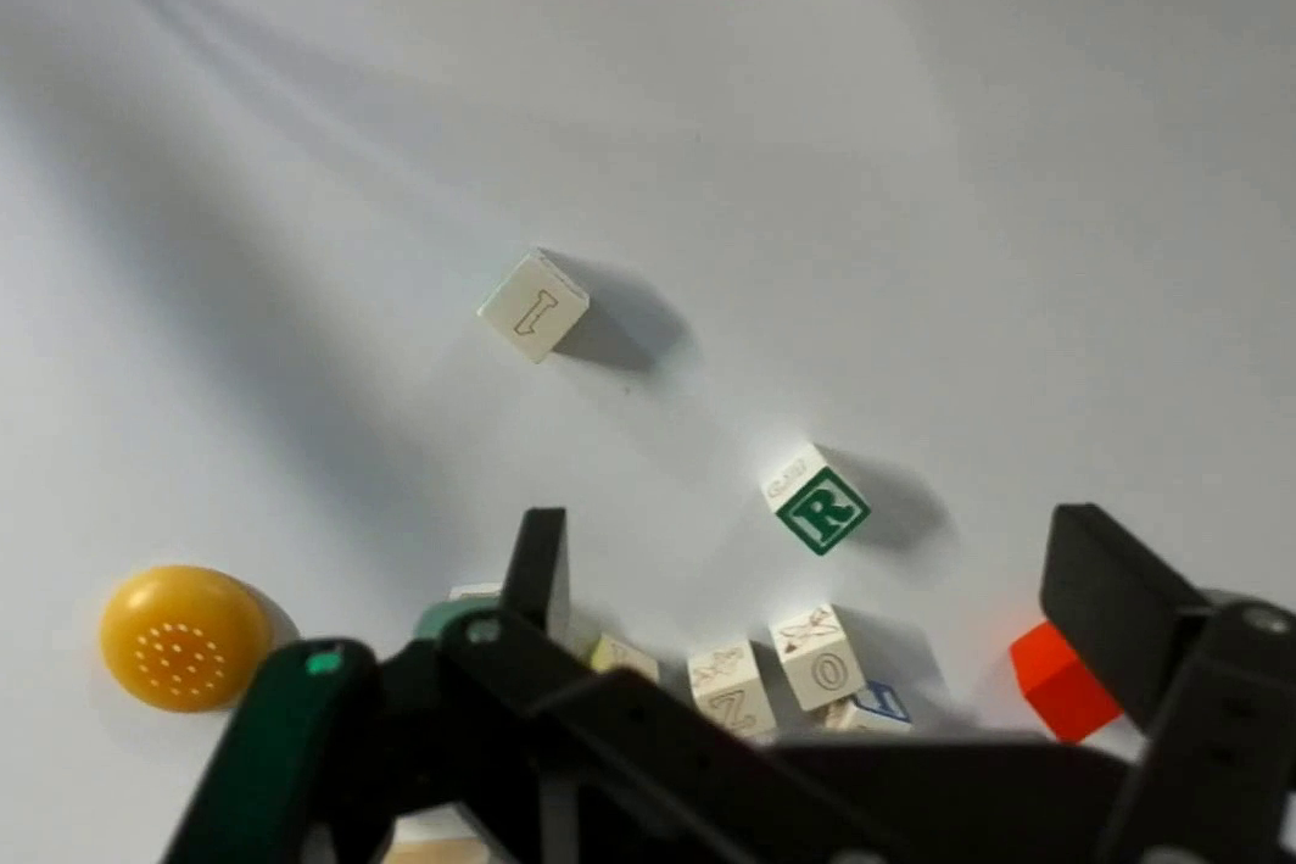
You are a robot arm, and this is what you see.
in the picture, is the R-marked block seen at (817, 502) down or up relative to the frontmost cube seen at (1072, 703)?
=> up
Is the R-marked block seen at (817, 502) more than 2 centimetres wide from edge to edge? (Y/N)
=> Y
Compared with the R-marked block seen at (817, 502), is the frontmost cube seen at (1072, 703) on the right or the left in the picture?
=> right
